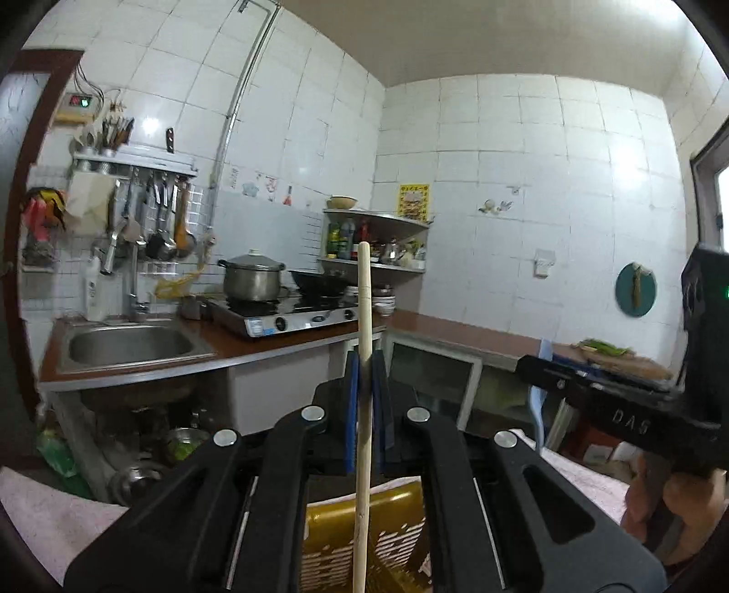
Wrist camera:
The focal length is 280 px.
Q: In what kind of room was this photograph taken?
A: The photograph was taken in a kitchen.
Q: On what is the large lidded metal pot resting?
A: The large lidded metal pot is resting on the stove.
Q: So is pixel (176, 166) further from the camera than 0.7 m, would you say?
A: yep
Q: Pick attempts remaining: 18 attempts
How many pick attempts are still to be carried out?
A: There are 18 attempts still to be carried out.
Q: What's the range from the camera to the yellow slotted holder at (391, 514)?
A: about 0.17 m
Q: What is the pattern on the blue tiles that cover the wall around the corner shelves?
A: The wall tiles are white, not blue.
